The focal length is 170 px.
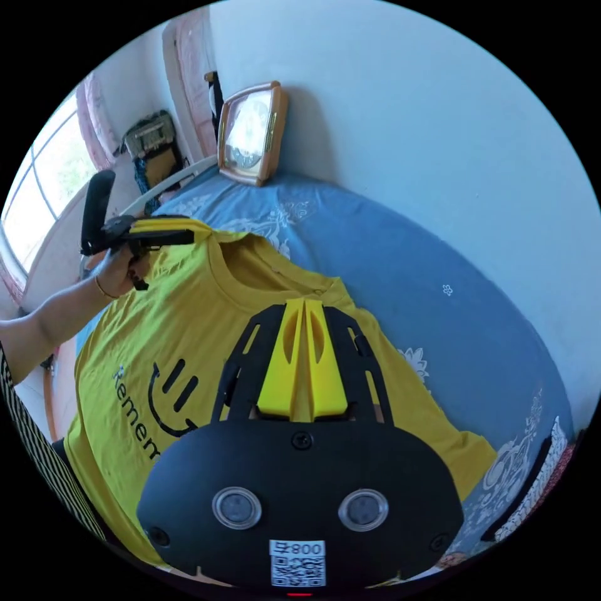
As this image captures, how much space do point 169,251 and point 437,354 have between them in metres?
0.680

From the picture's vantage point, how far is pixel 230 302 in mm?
313

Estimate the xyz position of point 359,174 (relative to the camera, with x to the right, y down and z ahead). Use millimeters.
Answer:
(189, -418, 450)

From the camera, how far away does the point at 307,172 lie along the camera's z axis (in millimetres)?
564

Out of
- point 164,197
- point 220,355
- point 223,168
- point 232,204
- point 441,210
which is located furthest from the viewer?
point 164,197

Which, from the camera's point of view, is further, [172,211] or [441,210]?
[172,211]

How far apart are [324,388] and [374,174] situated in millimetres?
596

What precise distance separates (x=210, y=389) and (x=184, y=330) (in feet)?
0.418

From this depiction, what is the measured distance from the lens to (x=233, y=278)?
0.334 m

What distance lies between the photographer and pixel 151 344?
28.4 cm

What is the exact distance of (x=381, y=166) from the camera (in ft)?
1.250

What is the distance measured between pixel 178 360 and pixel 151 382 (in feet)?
0.279

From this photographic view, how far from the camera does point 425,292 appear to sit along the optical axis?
290 mm

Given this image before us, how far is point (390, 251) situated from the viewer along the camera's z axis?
0.345 m

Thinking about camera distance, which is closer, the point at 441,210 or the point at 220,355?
the point at 220,355

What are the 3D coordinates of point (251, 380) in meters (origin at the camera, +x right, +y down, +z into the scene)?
(-0.020, 0.031, 0.067)

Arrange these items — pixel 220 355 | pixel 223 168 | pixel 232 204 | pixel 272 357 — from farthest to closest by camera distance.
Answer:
pixel 223 168 → pixel 232 204 → pixel 220 355 → pixel 272 357

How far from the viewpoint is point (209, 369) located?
0.850 ft

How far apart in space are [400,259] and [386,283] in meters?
0.081

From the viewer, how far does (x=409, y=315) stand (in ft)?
0.893

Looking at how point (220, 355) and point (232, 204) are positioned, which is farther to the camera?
point (232, 204)

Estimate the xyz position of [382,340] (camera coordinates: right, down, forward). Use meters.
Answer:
(0.126, 0.054, 0.250)

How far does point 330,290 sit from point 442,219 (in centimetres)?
40.6
